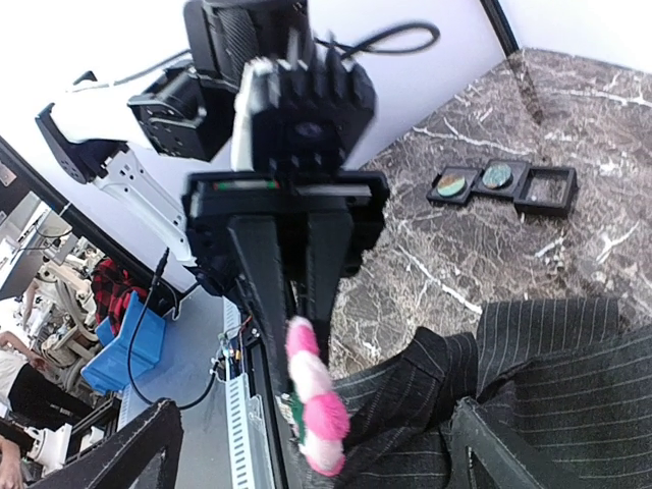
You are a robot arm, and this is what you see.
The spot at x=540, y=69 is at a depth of 51.7 centimeters.
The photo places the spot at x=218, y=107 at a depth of 22.2 centimeters.
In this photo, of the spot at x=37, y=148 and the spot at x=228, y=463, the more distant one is the spot at x=37, y=148.
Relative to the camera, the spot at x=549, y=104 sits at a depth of 45.0 centimeters.
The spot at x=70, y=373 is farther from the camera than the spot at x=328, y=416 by 191.7 centimeters.
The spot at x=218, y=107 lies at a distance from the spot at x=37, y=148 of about 63.4 centimeters.
